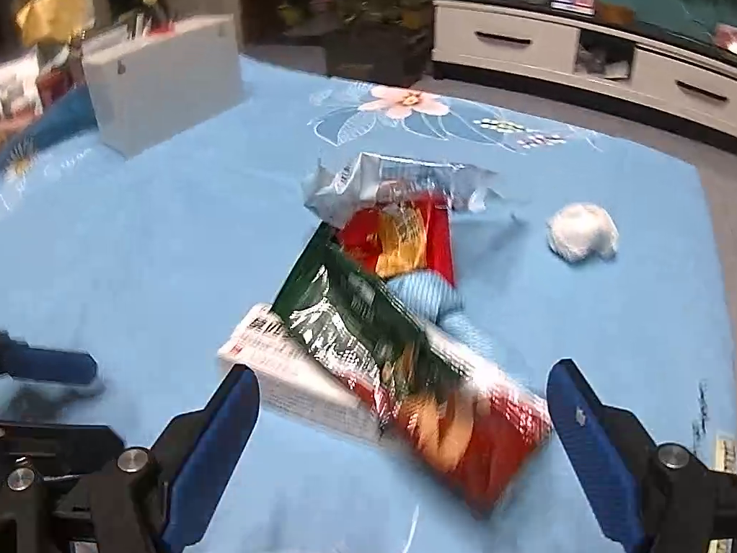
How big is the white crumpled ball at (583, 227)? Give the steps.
Physical span: about 4.1 cm
Edge pixels: (583, 202), (583, 262)
Apparent span = 262 - 202 = 60 px
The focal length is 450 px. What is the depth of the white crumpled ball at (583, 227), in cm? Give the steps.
Distance from the camera = focal length * physical span / apparent span = 450 * 4.1 / 60 = 30.7 cm
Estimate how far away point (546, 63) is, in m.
1.60
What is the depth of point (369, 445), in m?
0.19
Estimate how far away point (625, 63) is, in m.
1.51
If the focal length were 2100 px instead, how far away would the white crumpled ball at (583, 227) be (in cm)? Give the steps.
Distance from the camera = focal length * physical span / apparent span = 2100 * 4.1 / 60 = 143.5 cm
